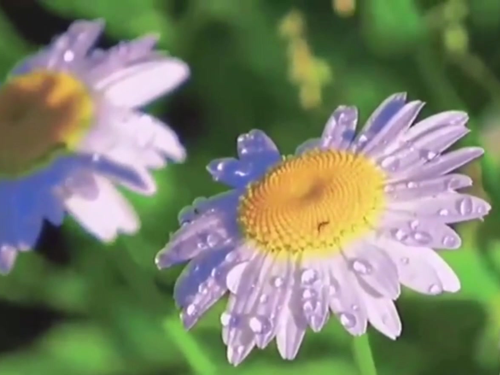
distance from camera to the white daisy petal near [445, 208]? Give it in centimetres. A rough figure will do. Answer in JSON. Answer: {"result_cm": 24}
